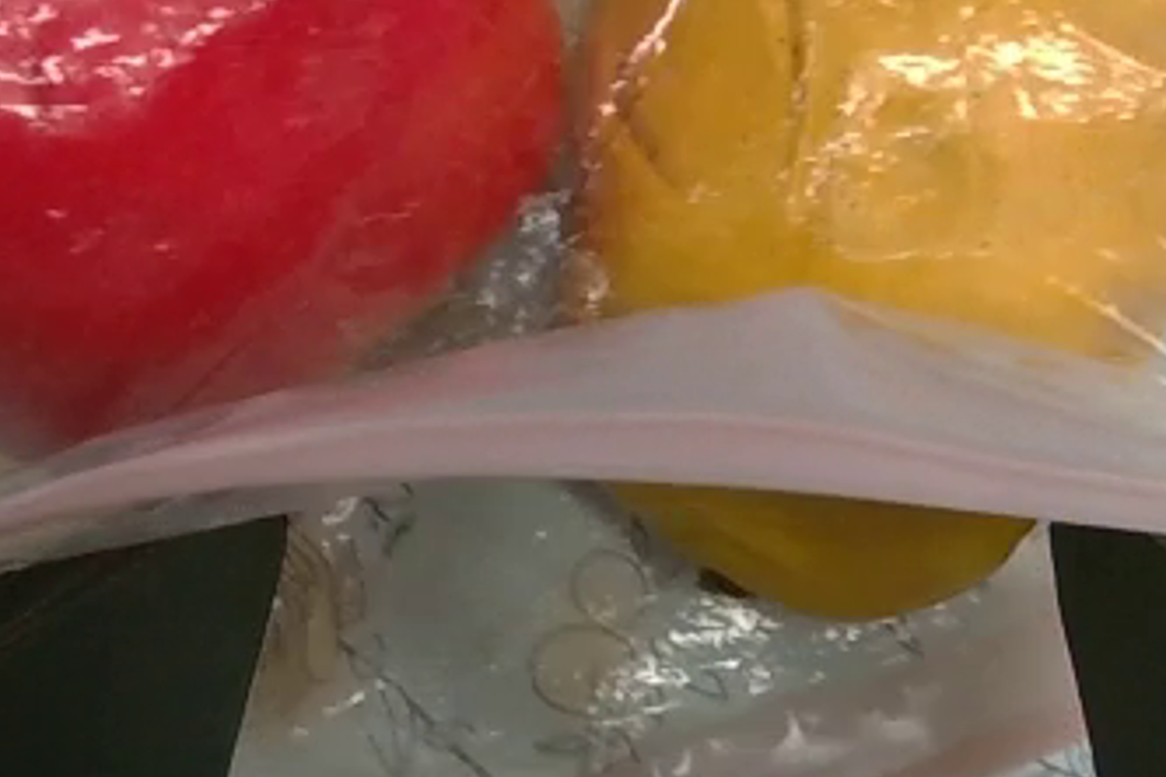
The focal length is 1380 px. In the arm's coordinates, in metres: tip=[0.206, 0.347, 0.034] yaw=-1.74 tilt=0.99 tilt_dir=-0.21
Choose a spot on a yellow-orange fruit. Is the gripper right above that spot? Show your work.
Yellow-orange fruit: at (919, 92)
Where the gripper would land: (660, 493)
Error right in the image ≈ 0.023 m
Error up in the image ≈ 0.038 m
Image right, in the arm's axes = (cos(yaw), sin(yaw)) = (cos(-1.74), sin(-1.74)) = (-0.168, -0.986)
Image up, in the arm's axes = (-sin(yaw), cos(yaw)) = (0.986, -0.168)
Move = error right · image right + error up · image up = 0.023 · (-0.168, -0.986) + 0.038 · (0.986, -0.168) = (0.034, -0.029) m
Goal = tip + move = (0.206, 0.347) + (0.034, -0.029) = (0.240, 0.318) m
Distance to move = √(0.034² + (-0.029)²) = 0.045 m
Lined up (within 0.02 m)? 0.045 ≥ 0.02, so no
